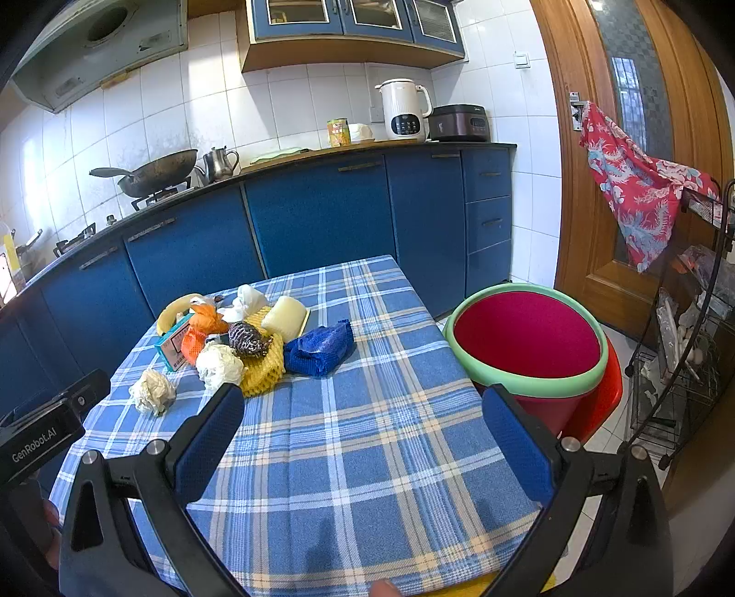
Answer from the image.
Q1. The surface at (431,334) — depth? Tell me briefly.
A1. The depth of the surface at (431,334) is 339 mm.

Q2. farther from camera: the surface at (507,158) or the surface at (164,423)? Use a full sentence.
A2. Given the surface at (507,158) and the surface at (164,423), the farther one from the lens is the surface at (507,158).

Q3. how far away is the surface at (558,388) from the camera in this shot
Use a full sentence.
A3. The range from the camera to the surface at (558,388) is 234 mm.

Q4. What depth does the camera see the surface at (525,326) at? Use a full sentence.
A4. Looking through the camera, the surface at (525,326) is about 442 mm away.

